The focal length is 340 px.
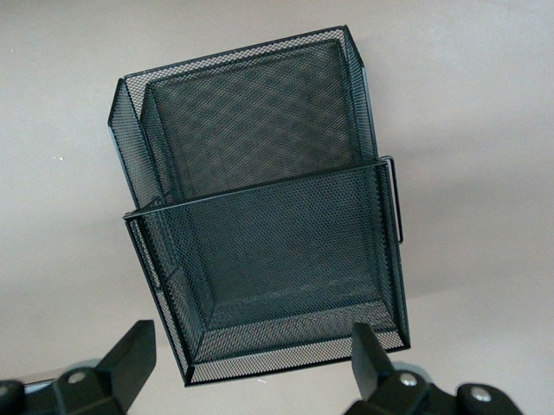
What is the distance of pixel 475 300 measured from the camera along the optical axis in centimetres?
50.0

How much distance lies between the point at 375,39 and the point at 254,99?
0.539 feet

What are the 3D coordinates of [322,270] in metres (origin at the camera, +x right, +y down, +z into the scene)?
(0.062, 0.088, 0.483)

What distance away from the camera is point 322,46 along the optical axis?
0.408m

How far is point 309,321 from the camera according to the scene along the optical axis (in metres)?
0.413

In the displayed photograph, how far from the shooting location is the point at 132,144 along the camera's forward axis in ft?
1.138

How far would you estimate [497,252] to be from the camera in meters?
0.478

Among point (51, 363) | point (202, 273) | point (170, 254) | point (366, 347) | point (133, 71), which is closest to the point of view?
point (366, 347)

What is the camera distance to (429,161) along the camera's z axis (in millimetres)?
445

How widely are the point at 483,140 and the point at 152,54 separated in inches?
17.26

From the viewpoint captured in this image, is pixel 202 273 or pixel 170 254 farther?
pixel 202 273

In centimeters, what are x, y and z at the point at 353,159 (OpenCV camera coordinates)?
(9.9, -6.5, 44.4)

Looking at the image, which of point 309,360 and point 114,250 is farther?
point 114,250

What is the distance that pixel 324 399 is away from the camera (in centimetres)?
55.3

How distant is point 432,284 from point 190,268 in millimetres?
350

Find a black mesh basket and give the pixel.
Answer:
[260, 260]

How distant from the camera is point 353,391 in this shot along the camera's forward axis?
0.548m

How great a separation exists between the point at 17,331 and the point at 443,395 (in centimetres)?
63.9
